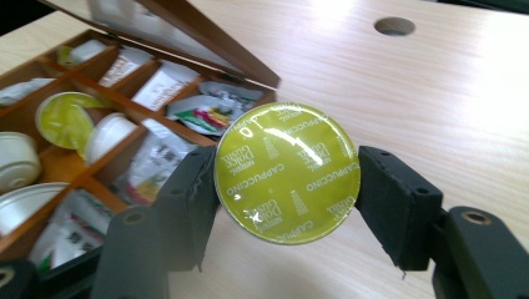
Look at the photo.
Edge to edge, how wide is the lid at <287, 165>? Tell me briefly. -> Something like 4.9 cm.
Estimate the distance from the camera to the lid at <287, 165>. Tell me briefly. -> Somewhere near 9.1 cm.
